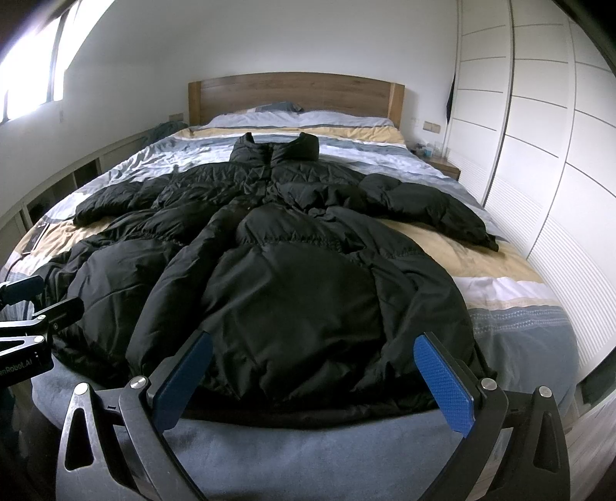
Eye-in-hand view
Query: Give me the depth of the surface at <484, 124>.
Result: 116.0 cm
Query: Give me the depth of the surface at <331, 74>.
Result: 146.0 cm
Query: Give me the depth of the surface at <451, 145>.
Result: 167.3 cm
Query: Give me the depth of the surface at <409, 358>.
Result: 16.4 cm
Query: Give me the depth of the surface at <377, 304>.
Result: 21.8 cm
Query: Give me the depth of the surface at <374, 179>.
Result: 52.4 cm
